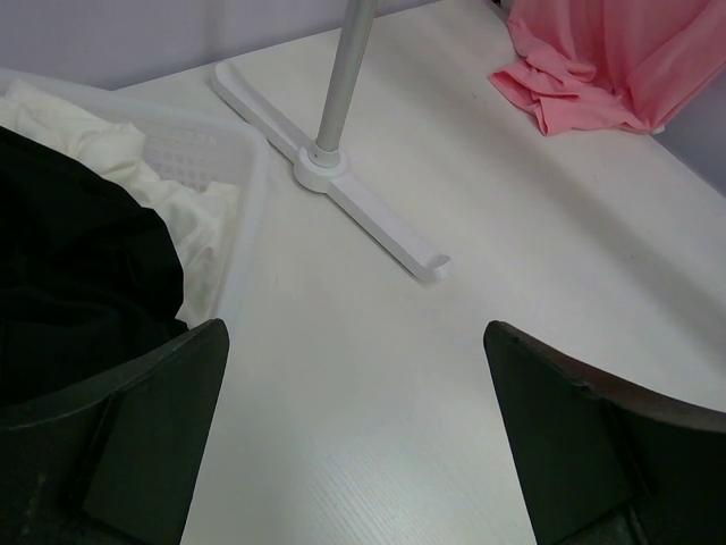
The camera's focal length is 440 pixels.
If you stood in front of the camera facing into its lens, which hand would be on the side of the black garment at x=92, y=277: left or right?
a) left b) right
b
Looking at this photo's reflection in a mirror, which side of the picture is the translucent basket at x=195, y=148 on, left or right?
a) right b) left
a
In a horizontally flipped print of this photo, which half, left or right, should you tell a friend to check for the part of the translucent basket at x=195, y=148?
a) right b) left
a
